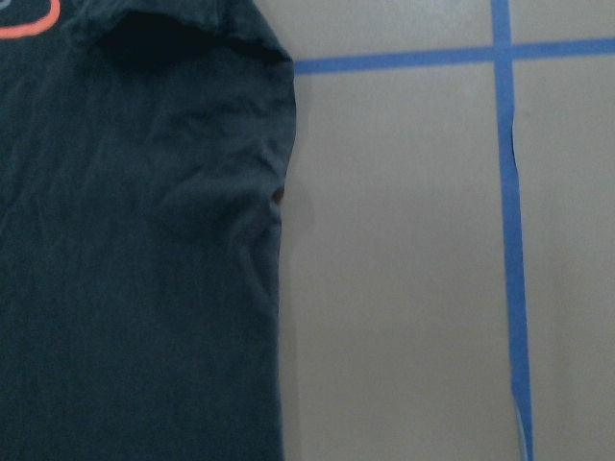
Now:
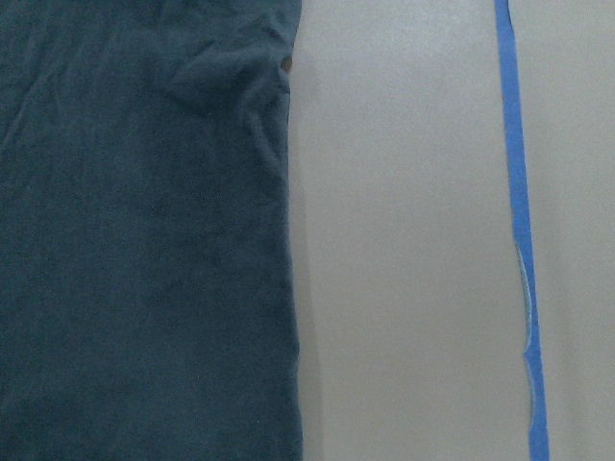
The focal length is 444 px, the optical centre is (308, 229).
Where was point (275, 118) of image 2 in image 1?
[265, 251]
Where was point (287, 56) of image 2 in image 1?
[279, 188]
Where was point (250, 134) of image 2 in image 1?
[239, 267]
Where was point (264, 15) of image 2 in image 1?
[256, 142]
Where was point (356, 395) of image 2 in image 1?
out of view
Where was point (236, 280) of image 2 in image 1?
[222, 422]
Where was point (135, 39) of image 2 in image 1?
[122, 156]
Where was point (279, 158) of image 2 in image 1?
[269, 295]
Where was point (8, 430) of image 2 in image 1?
out of view
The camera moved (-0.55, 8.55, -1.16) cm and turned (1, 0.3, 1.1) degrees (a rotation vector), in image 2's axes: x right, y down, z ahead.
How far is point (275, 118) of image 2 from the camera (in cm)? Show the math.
Same point in image 1: (265, 251)
Lens distortion: small
Corrected for the turn = (265, 251) rotated by (-1, -0.3, -1.1) degrees = (263, 260)
Shift in y = 260 − 118 = 142 px
Pixels from centre = 260 − 229 = 31 px
Depth = (focal length × move down − pixels from centre × move ahead) / shift = (444 × 8.55 − 31 × (-1.16)) / 142 = (3796.2 − (-35.96)) / 142 = 3832.16 / 142 = 27.0 cm
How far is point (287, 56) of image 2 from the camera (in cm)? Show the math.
Same point in image 1: (279, 188)
Lens distortion: small
Corrected for the turn = (279, 188) rotated by (-1, -0.3, -1.1) degrees = (276, 196)
Shift in y = 196 − 56 = 140 px
Pixels from centre = 196 − 229 = -33 px
Depth = (focal length × move down − pixels from centre × move ahead) / shift = (444 × 8.55 − (-33) × (-1.16)) / 140 = (3796.2 − 38.28) / 140 = 3757.92 / 140 = 26.8 cm
